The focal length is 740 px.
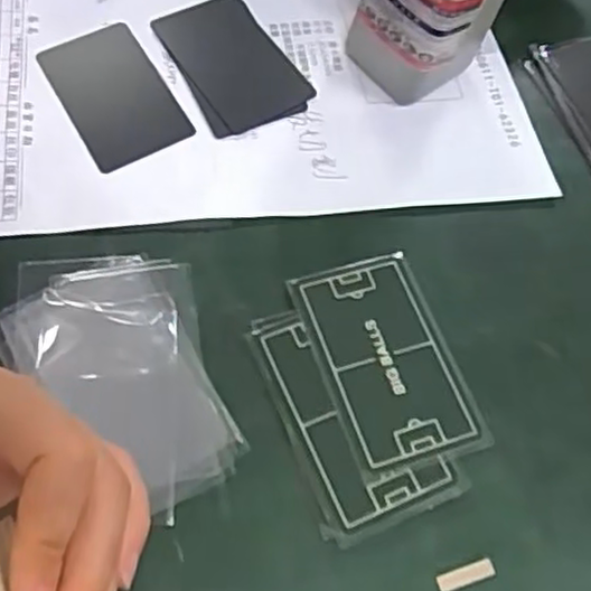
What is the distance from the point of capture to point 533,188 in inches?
15.26

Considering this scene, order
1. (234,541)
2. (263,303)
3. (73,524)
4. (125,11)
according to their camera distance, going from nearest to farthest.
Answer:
(73,524) → (234,541) → (263,303) → (125,11)

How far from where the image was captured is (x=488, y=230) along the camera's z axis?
37.4cm

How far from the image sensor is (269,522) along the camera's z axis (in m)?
0.311

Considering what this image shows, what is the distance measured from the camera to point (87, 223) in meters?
0.342

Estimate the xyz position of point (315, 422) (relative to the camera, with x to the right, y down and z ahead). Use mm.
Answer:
(6, 49, 327)

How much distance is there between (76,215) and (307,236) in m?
0.110

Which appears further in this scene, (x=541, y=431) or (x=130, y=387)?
(x=541, y=431)

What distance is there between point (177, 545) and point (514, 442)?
14.3cm

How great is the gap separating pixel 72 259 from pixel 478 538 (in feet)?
0.655

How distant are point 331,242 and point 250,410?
0.283 ft

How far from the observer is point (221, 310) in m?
0.336

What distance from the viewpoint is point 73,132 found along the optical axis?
1.184ft

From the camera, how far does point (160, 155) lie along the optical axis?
14.28 inches

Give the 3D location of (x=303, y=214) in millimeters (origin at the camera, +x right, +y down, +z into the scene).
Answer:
(3, -41, 364)

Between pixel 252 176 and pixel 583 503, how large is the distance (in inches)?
7.56

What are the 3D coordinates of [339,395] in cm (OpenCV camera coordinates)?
(1.6, 3.9, 33.2)

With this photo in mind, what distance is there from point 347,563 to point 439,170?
7.25 inches

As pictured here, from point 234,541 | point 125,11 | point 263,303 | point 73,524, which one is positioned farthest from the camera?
point 125,11

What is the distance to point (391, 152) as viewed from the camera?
38.4 cm

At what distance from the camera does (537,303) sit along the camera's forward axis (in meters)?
0.363

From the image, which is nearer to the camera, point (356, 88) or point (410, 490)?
point (410, 490)

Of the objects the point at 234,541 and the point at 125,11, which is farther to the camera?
the point at 125,11
